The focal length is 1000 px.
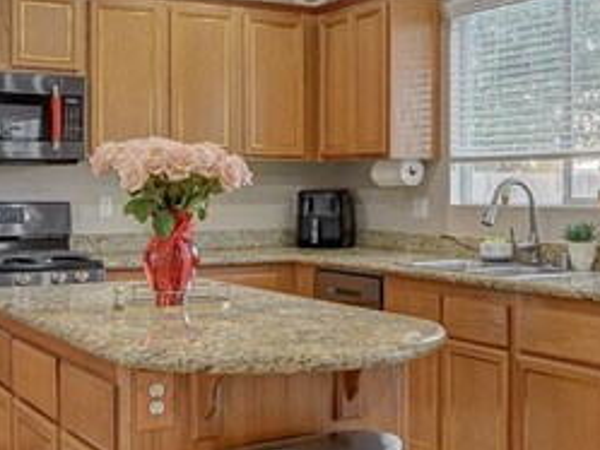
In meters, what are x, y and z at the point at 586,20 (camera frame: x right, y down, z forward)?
(1.28, -0.91, 4.32)

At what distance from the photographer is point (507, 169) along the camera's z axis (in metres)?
4.88

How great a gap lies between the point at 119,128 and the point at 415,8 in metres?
1.67

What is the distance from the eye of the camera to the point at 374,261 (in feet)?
15.6

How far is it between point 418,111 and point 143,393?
10.8 feet

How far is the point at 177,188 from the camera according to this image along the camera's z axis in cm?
278

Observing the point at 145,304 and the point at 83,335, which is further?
the point at 145,304

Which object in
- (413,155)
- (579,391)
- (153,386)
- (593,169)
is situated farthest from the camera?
(413,155)

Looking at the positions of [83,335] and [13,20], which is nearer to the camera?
[83,335]

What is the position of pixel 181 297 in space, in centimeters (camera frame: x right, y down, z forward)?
(-34, 21, 292)

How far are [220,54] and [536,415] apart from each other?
109 inches

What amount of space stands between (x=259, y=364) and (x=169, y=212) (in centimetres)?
81

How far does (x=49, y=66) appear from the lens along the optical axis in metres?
5.04

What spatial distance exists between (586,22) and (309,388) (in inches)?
102

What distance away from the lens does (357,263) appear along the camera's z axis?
474cm

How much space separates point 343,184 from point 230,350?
4031 millimetres

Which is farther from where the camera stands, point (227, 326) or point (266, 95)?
point (266, 95)

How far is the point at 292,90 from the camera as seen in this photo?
573 centimetres

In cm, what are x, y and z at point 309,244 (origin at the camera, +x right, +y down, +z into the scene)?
(6, 11, 583)

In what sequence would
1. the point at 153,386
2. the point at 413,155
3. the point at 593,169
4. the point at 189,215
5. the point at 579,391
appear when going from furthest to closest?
the point at 413,155 → the point at 593,169 → the point at 579,391 → the point at 189,215 → the point at 153,386

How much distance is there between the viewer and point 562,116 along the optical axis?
4.48 metres

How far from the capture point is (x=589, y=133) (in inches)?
170

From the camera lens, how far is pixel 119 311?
2811mm
